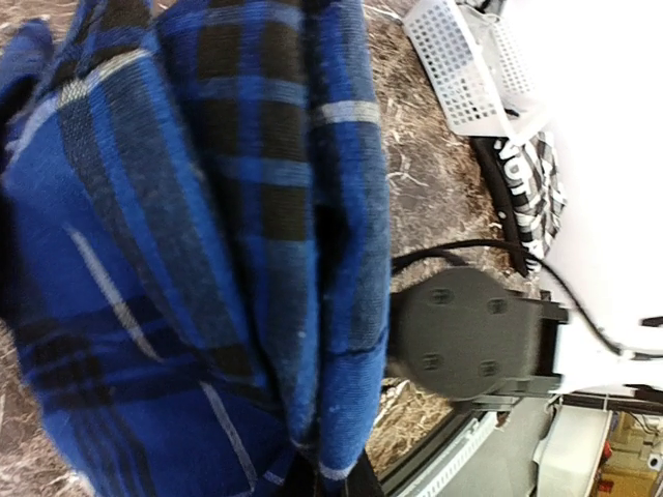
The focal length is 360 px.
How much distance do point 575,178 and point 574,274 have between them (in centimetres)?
22.2

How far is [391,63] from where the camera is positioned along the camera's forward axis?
41.6cm

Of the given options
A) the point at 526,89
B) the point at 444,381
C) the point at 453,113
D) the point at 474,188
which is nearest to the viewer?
the point at 444,381

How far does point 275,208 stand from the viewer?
79 mm

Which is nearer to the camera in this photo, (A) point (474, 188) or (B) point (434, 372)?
(B) point (434, 372)

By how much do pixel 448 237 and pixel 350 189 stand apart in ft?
1.337

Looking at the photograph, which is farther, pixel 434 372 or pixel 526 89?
pixel 526 89

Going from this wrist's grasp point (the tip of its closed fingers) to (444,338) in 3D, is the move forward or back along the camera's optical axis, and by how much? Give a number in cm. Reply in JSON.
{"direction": "forward", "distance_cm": 4.5}

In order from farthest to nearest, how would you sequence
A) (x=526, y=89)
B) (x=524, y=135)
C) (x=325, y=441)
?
(x=526, y=89), (x=524, y=135), (x=325, y=441)

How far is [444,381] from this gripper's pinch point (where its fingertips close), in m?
0.064

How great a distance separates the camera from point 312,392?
7.8 centimetres

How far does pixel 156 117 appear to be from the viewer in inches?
3.09

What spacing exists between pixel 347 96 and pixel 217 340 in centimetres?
6.8

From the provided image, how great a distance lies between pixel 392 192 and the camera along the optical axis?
1.296ft

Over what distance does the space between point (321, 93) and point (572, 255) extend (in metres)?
0.820

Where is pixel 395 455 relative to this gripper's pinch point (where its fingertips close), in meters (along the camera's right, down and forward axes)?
(0.086, 0.196, 0.285)

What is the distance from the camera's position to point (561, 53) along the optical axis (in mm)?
557

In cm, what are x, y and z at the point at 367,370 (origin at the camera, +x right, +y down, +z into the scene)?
(1.0, 2.7, 7.8)

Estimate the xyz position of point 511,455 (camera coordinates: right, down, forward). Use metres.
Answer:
(0.395, 0.429, 0.585)

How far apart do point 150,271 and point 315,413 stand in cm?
5.5

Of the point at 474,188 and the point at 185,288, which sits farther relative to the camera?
the point at 474,188

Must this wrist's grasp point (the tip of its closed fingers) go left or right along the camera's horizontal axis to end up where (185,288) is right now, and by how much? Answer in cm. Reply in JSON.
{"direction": "left", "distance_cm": 3.6}

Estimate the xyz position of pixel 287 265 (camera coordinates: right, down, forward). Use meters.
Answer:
(-0.008, 0.003, 0.079)

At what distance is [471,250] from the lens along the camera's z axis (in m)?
0.493

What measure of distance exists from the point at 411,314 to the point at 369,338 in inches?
2.63

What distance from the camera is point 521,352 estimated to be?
5.41 inches

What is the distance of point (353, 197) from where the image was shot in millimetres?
82
